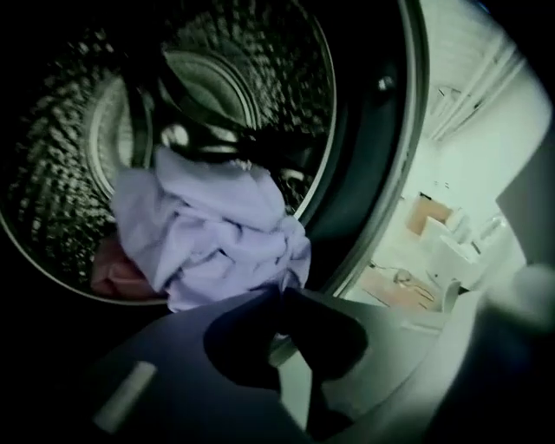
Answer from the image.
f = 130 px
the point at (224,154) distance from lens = 36.8 cm
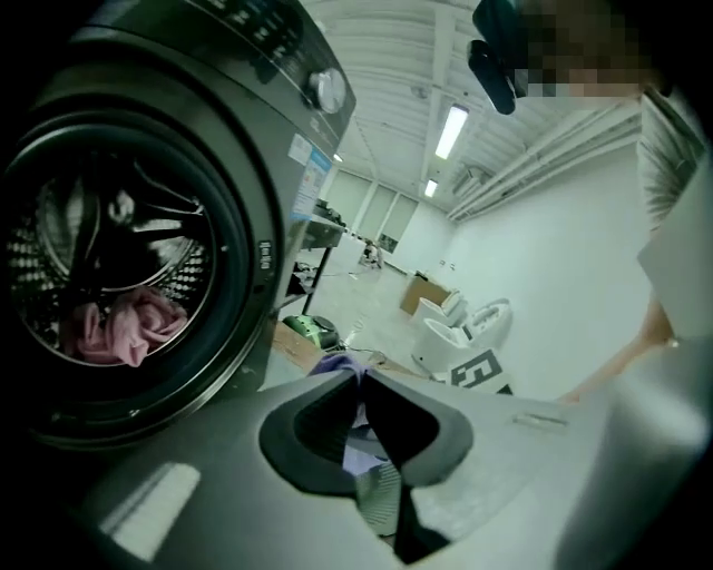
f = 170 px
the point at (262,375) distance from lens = 44.3 cm
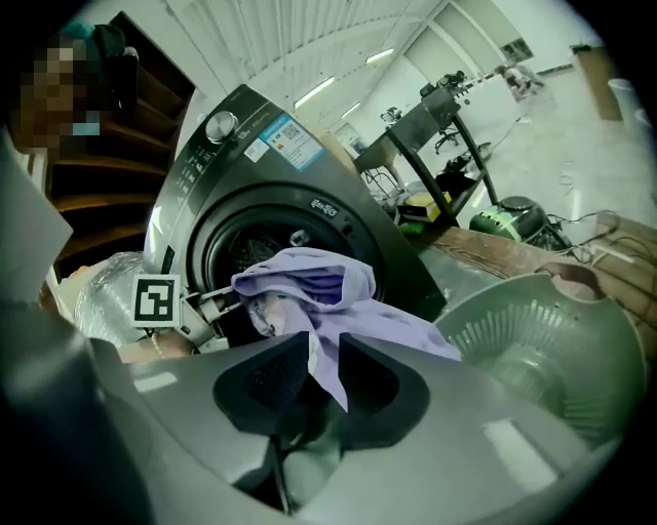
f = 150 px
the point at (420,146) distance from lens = 48.1 cm
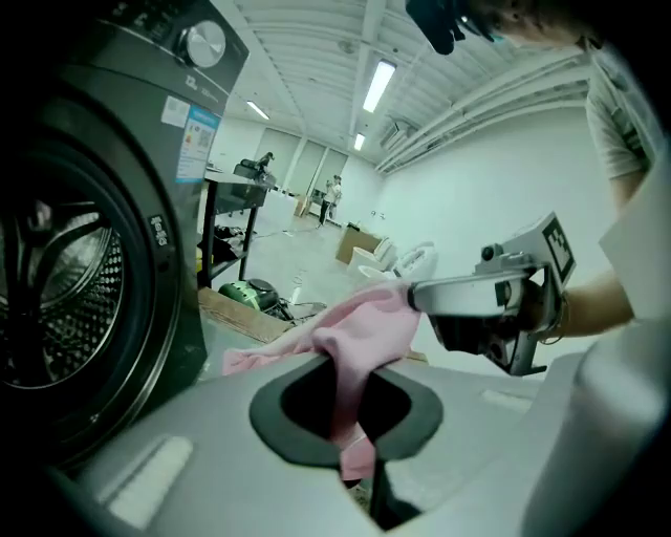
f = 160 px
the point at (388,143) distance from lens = 271.0 cm
